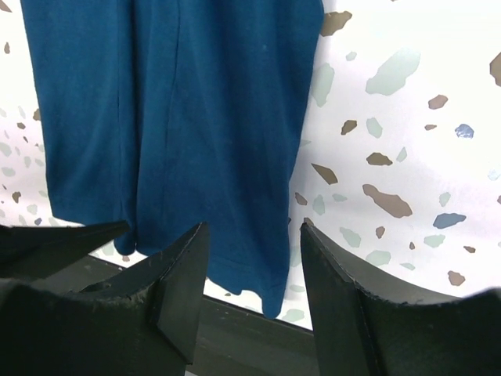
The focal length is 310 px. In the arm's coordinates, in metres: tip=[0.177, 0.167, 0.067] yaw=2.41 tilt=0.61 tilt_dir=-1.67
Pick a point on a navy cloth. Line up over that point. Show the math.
Navy cloth: at (173, 101)
Going straight down, the gripper lands at: (285, 193)
Offset right in the image ≈ -0.077 m
Offset up in the image ≈ 0.052 m
Image right, in the arm's axes = (cos(yaw), sin(yaw)) = (cos(2.41), sin(2.41)) = (-0.744, 0.668)
Image up, in the arm's axes = (-sin(yaw), cos(yaw)) = (-0.668, -0.744)
Move = offset right × image right + offset up × image up = -0.077 × (-0.744, 0.668) + 0.052 × (-0.668, -0.744) = (0.023, -0.090) m
New position = tip + move = (0.177, 0.167) + (0.023, -0.090) = (0.200, 0.077) m
Length of the move = √(0.023² + (-0.090)²) = 0.093 m
Lined up before the move (within 0.02 m)? 0.093 ≥ 0.02, so no
